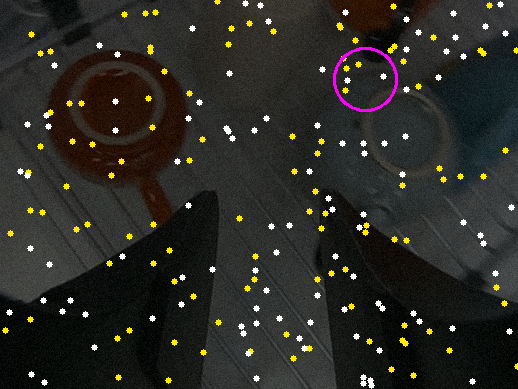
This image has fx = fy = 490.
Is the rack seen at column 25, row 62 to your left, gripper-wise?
Yes
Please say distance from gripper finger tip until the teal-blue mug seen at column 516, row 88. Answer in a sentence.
From the end effector fingertips to the teal-blue mug seen at column 516, row 88 it is 8.3 inches.
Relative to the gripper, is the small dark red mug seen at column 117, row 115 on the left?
Yes
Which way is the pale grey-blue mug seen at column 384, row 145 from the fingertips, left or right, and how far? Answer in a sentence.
To line the gripper up with the pale grey-blue mug seen at column 384, row 145, it needs to move 2.5 inches to the right.
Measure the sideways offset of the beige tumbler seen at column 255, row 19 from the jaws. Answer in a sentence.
Measured left/right from the fingertips, the beige tumbler seen at column 255, row 19 sits 0.3 inches to the left.
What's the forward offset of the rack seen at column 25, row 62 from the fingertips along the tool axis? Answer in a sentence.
In the pointing direction, the distance still to close between the jaws and the rack seen at column 25, row 62 is 6.0 inches.
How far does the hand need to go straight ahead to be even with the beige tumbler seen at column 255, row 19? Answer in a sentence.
Along where the gripper points, the separation between its tips and the beige tumbler seen at column 255, row 19 is 5.2 inches.
